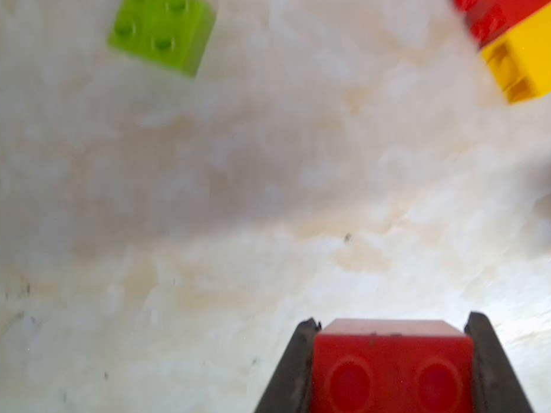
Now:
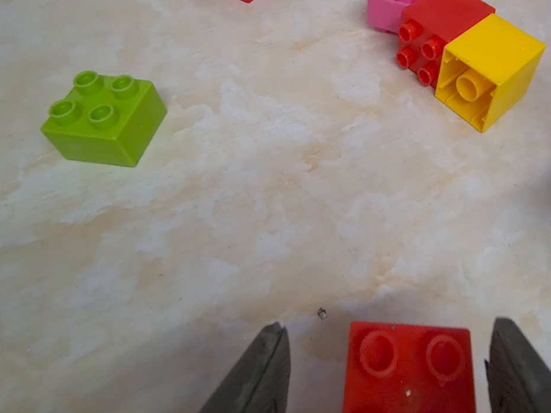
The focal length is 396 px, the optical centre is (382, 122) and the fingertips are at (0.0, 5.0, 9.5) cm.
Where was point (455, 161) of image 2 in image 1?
[477, 129]
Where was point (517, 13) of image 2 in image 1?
out of view
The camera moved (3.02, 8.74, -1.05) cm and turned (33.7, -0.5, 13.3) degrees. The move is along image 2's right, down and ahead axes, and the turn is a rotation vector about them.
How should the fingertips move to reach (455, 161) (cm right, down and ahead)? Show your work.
Match in image 1: (477, 129)
Lens distortion: small
With the camera's turn undone = (477, 129) rotated by (-33.7, 0.5, -13.3) degrees = (529, 364)
Shift in y = 364 − 161 = 203 px
Pixels from centre = 364 − 122 = 242 px
Depth = (focal length × move down − pixels from centre × move ahead) / shift = (396 × 8.74 − 242 × (-1.05)) / 203 = (3461.04 − (-254.1)) / 203 = 3715.14 / 203 = 18.3 cm
Right of the camera = (x − centre x) × depth / focal length = (455 − 382) × 18.3 / 396 = 3.4 cm
Down from the camera = (y − centre y) × depth / focal length = (161 − 122) × 18.3 / 396 = 1.8 cm
From the fingertips = (right, down, depth) − fingertips = (3.4, 1.8, 18.3) − (0.0, 5.0, 9.5) = (3.4, -3.2, 8.8) cm
Between the fingers? no
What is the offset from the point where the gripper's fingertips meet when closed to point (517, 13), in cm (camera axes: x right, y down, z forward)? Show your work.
Match in image 1: out of view, so can't triangulate
Estimated depth ≈ 25.5 cm
Right of the camera ≈ 8.7 cm
Down from the camera ≈ -6.5 cm
From the fingertips = (right, down, depth) − fingertips = (8.7, -6.5, 25.5) − (0.0, 5.0, 9.5) = (8.7, -11.5, 16.0) cm
Between the fingers? no
